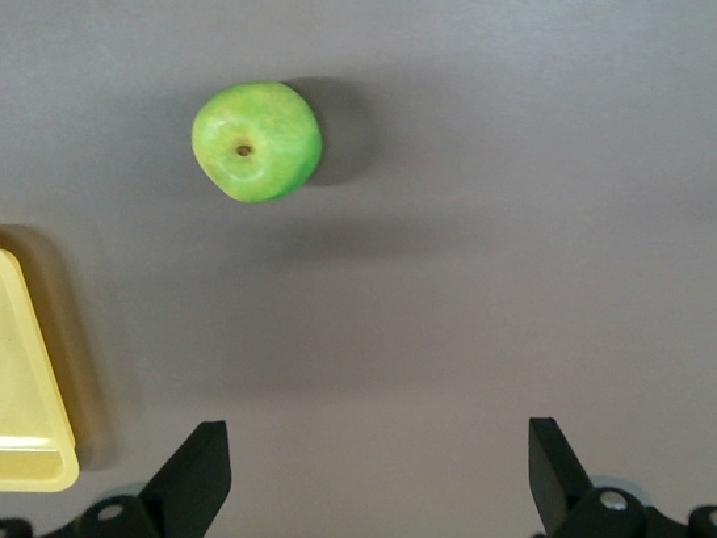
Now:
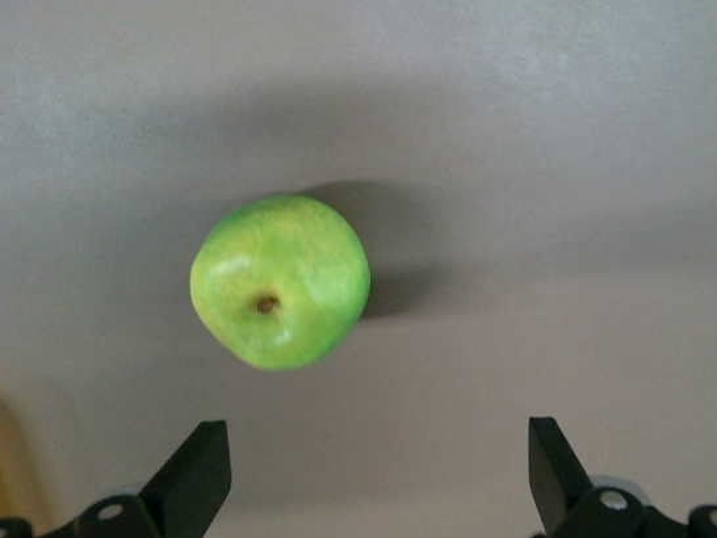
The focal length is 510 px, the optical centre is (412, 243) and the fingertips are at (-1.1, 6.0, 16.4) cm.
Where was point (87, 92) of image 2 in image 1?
[121, 0]
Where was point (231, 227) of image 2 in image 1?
[221, 94]
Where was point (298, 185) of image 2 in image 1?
[273, 76]
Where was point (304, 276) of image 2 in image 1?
[268, 127]
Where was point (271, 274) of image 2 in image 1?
[247, 125]
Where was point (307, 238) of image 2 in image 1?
[273, 103]
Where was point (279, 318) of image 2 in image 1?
[252, 159]
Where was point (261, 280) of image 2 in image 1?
[240, 129]
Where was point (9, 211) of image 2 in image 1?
[62, 91]
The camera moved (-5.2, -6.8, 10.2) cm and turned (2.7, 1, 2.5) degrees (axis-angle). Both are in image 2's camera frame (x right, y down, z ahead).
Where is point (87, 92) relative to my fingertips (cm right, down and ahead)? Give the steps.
In image 1: (121, 0)
Lens distortion: small
Without the rotation = (121, 0) rotated by (-2.7, -1, -2.5) degrees = (105, 39)
Shift in y = 39 − 92 = -53 px
Pixels from centre = 39 − 243 = -204 px
Depth = (focal length × move down − pixels from centre × move ahead) ÷ shift = (510 × (-6.8) − (-204) × 10.2) ÷ (-53) = (-3468 − (-2080.8)) ÷ (-53) = -1387.2 ÷ (-53) = 26.2 cm
Right of the camera ≈ -16.9 cm
Down from the camera ≈ -7.9 cm
From the fingertips = (right, down, depth) − fingertips = (-16.9, -7.9, 26.2) − (-1.1, 6.0, 16.4) = (-15.8, -13.9, 9.8) cm
Is that point where the fingertips would close? no
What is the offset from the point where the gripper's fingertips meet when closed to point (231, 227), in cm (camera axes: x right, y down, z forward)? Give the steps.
In image 1: (221, 94)
Lens distortion: small
Without the rotation = (221, 94) rotated by (-2.7, -1, -2.5) degrees = (207, 127)
Shift in y = 127 − 227 = -100 px
Pixels from centre = 127 − 243 = -116 px
Depth = (focal length × move down − pixels from centre × move ahead) ÷ shift = (510 × (-6.8) − (-116) × 10.2) ÷ (-100) = (-3468 − (-1183.2)) ÷ (-100) = -2284.8 ÷ (-100) = 22.8 cm
Right of the camera = (x − centre x) × depth ÷ focal length = (231 − 412) × 22.8 ÷ 510 = -8.1 cm
Down from the camera = (y − centre y) × depth ÷ focal length = (227 − 243) × 22.8 ÷ 510 = -0.7 cm
From the fingertips = (right, down, depth) − fingertips = (-8.1, -0.7, 22.8) − (-1.1, 6.0, 16.4) = (-7.0, -6.7, 6.4) cm
Is that point where the fingertips would close? no
